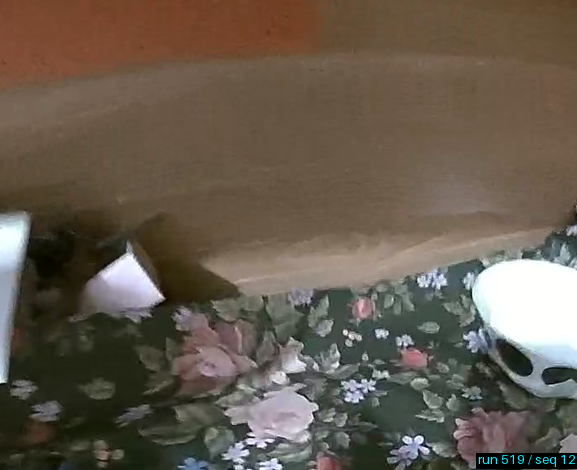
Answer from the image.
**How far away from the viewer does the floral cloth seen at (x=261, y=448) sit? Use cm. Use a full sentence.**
From the viewpoint of this photo, the floral cloth seen at (x=261, y=448) is 27.8 centimeters away.

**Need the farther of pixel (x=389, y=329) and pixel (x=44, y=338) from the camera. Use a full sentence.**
Of pixel (x=389, y=329) and pixel (x=44, y=338), the one sitting further away is pixel (x=389, y=329).

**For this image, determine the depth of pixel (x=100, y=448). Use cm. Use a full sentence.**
The depth of pixel (x=100, y=448) is 26.9 centimeters.

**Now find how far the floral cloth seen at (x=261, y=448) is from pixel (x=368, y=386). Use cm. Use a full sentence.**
distance from pixel (x=368, y=386) to the floral cloth seen at (x=261, y=448) is roughly 9.1 centimeters

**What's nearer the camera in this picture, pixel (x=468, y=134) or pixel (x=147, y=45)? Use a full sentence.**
In this photo, of pixel (x=468, y=134) and pixel (x=147, y=45), the one closer to the camera is pixel (x=147, y=45).

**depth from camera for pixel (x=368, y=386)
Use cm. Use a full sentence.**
As far as I can tell, pixel (x=368, y=386) is 33.2 centimeters from the camera.

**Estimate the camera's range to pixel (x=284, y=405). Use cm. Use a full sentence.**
The distance between the camera and pixel (x=284, y=405) comes out to 31.1 centimeters.

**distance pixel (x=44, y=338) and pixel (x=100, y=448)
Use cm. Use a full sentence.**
The real-world distance between pixel (x=44, y=338) and pixel (x=100, y=448) is approximately 8.9 centimeters.

